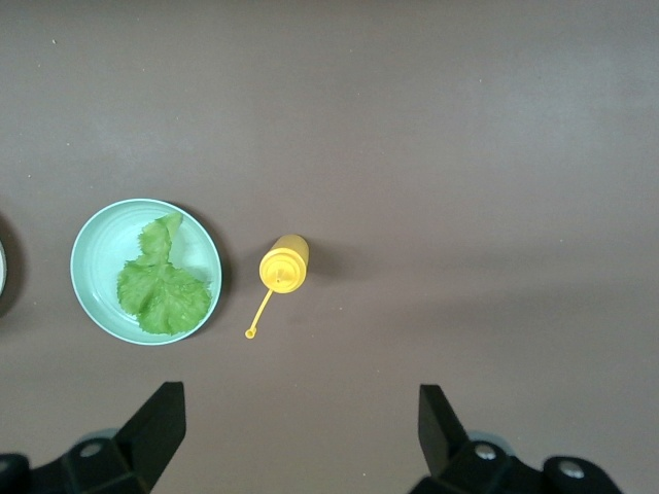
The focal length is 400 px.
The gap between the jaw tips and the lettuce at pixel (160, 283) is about 43.5 centimeters.
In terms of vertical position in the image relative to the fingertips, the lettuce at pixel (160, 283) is further up.
